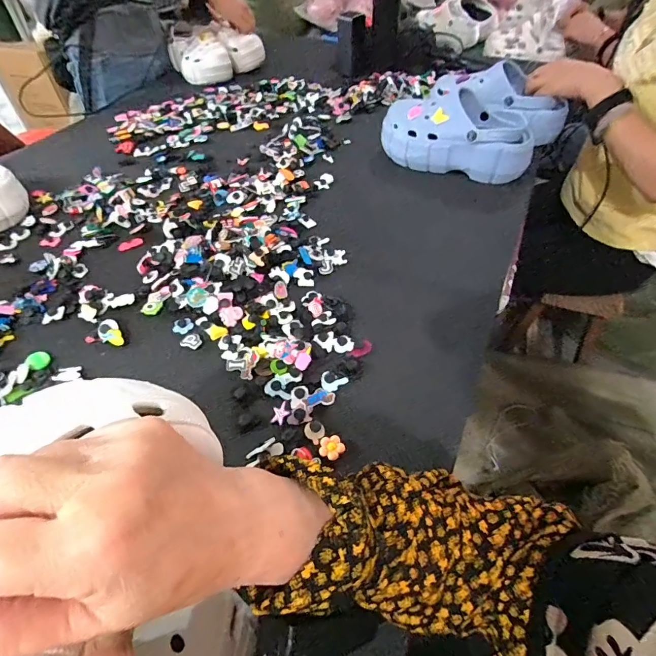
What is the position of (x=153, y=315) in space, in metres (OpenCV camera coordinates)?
(-0.218, -0.016, 0.503)

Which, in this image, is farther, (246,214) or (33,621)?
(246,214)

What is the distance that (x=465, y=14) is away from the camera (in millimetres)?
1625

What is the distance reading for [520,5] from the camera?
5.493ft

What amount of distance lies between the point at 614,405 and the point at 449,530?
0.877 metres

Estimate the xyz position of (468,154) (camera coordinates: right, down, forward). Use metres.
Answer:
(0.238, -0.293, 0.681)

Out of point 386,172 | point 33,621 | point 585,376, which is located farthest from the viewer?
point 585,376

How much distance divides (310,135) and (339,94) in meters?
0.224

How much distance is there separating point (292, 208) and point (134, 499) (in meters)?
0.563

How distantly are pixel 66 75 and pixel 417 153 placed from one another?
945 millimetres

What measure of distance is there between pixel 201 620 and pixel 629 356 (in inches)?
61.32

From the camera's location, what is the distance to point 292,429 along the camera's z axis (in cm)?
39.5

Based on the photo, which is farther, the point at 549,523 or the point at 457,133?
the point at 457,133

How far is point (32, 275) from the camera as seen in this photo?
557mm

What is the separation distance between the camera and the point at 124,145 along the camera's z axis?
2.626 ft

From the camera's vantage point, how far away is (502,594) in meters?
0.249

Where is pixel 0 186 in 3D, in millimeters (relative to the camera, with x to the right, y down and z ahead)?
(-501, -217, 617)

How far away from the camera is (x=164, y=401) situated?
24.7 centimetres

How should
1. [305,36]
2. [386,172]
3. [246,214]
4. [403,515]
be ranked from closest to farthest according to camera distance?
[403,515] → [246,214] → [386,172] → [305,36]

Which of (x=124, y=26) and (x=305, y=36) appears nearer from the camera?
(x=124, y=26)

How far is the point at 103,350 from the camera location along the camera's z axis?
1.547ft

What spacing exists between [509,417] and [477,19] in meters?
1.598

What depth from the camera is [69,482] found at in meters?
0.149
